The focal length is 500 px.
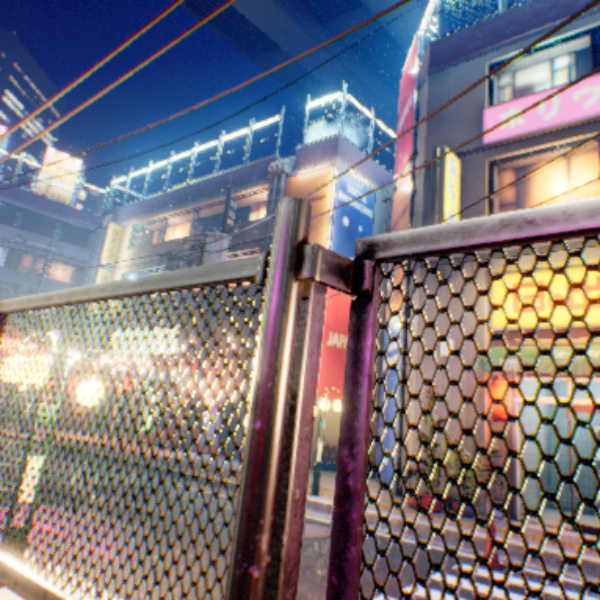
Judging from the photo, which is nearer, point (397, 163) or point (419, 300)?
point (419, 300)

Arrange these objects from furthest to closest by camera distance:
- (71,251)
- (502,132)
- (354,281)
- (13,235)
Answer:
(71,251) → (13,235) → (502,132) → (354,281)

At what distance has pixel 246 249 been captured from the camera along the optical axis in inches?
885

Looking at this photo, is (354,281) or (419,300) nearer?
(354,281)

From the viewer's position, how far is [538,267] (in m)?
10.9

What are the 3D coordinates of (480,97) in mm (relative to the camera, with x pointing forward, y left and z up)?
(12746, -4944, 5537)

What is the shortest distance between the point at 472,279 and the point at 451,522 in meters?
9.94

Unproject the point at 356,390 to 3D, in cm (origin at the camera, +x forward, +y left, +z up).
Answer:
(122, -14, -21)

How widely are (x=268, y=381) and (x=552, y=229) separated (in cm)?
69

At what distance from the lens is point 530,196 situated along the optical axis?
1185 cm

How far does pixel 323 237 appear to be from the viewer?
19.1 metres

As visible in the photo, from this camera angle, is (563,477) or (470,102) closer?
(563,477)

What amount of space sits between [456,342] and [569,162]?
17.1 ft

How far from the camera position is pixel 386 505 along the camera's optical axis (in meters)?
11.1

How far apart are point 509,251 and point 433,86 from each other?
231 inches

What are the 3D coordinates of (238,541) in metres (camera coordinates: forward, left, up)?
(1.08, 0.11, -0.48)

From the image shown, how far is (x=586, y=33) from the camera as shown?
1116 centimetres

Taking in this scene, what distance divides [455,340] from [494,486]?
128 inches

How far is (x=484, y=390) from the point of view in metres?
11.1

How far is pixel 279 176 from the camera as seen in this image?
21661 millimetres

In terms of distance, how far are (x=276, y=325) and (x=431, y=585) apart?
6850 mm

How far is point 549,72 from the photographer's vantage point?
12.1 m

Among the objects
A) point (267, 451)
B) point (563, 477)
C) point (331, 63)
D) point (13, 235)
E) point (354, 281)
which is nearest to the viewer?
point (563, 477)
